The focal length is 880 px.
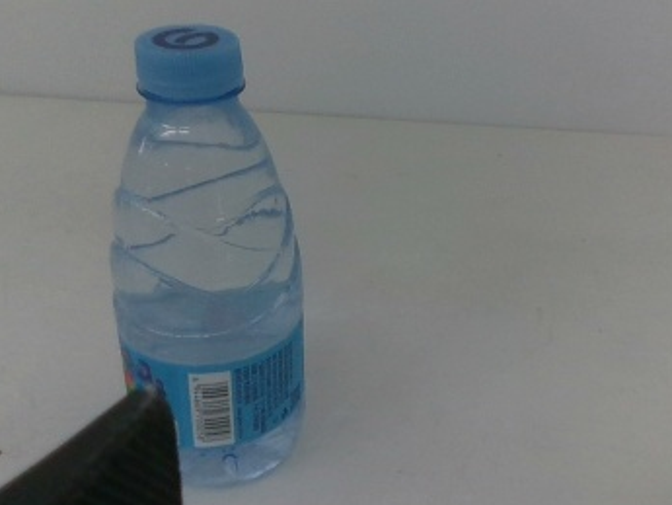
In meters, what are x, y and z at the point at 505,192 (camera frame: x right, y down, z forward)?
(0.108, -0.038, 0.554)

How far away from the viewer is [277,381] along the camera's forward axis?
32.0 centimetres

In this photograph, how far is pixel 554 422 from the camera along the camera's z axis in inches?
14.86

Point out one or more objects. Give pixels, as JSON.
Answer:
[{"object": "small water bottle", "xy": [209, 262]}]

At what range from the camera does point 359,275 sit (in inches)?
18.44

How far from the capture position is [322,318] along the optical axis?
17.18 inches

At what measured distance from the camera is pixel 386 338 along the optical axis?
1.392 feet

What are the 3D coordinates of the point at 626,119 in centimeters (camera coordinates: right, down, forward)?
(21.2, -9.7, 62.8)

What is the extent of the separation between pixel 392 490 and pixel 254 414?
2.62 inches

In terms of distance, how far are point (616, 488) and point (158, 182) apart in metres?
0.214

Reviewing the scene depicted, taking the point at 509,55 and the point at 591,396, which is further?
the point at 509,55

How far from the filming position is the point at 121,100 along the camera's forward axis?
667mm

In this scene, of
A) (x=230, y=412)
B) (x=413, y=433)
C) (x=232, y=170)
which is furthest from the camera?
(x=413, y=433)

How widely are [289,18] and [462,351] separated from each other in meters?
0.305

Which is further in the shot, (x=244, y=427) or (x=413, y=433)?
(x=413, y=433)

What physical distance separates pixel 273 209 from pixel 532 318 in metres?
0.190

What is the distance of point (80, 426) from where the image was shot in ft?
1.224

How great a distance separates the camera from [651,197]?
554mm
